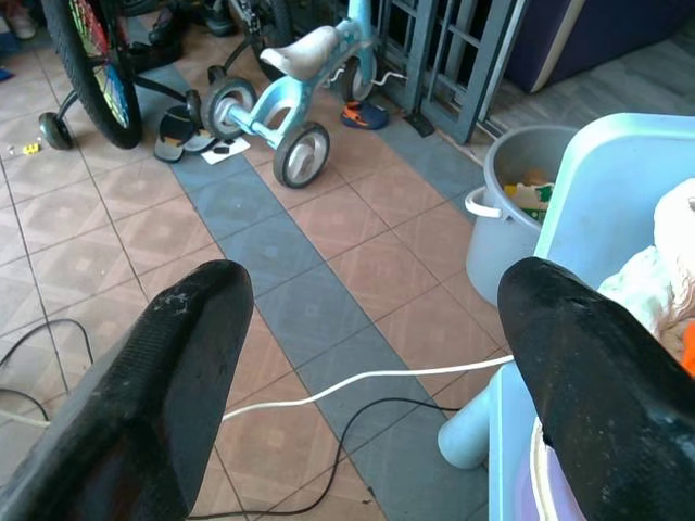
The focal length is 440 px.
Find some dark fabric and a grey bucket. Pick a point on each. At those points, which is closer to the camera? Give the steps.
Dark fabric: at (614, 398), depth ~ 6.2 cm
Grey bucket: at (505, 233), depth ~ 79.5 cm
Compare the depths: 6.2 < 79.5
Answer: dark fabric
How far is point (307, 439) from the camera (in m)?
0.81
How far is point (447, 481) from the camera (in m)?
0.78
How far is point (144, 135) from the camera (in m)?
1.24
